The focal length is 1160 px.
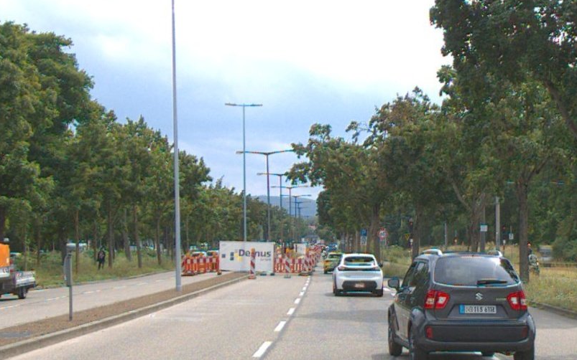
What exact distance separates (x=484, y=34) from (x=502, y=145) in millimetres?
15002

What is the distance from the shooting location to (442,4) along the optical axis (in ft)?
109

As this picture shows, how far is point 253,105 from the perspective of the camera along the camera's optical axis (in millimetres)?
74129

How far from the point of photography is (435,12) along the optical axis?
33.8 meters

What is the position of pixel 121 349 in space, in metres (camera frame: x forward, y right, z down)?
(18.20, -2.59, 2.53)

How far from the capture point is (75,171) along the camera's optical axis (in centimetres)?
6797

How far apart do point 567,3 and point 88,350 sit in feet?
53.9

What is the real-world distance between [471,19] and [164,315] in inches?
519

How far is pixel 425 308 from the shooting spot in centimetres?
1449

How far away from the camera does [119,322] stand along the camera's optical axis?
24742 millimetres

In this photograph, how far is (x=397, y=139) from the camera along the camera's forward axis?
64.8 meters

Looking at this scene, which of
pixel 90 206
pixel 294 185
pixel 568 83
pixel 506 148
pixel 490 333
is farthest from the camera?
pixel 294 185

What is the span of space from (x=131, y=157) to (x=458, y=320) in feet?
210

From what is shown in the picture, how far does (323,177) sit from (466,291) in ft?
210

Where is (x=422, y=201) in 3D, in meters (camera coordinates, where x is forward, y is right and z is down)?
(67.49, 7.83, 1.19)

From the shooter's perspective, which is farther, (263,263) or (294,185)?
(294,185)

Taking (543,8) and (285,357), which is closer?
(285,357)

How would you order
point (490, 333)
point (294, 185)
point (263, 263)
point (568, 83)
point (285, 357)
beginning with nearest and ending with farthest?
1. point (490, 333)
2. point (285, 357)
3. point (568, 83)
4. point (263, 263)
5. point (294, 185)

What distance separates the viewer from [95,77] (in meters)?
71.1

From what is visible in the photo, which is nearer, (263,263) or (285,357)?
(285,357)

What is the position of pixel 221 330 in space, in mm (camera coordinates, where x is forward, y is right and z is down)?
(23085, -1330, 2867)

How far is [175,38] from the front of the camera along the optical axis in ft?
134

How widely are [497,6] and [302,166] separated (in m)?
48.8
